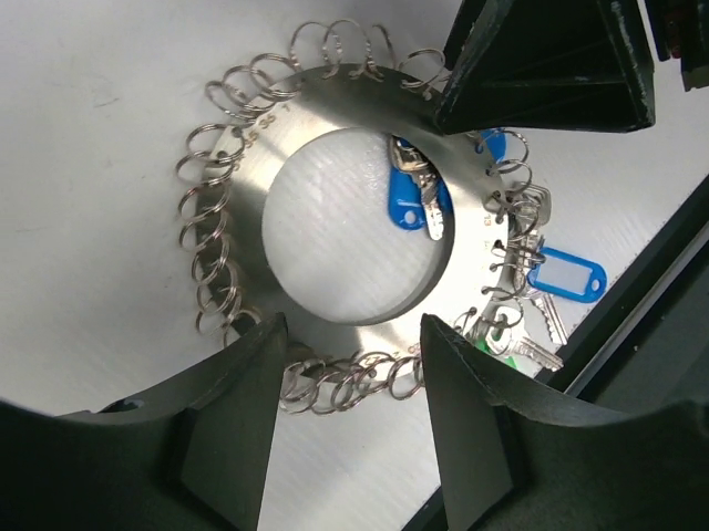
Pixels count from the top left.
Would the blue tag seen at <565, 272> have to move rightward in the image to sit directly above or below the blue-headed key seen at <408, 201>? No
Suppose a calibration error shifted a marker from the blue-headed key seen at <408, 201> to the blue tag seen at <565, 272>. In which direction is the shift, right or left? Right
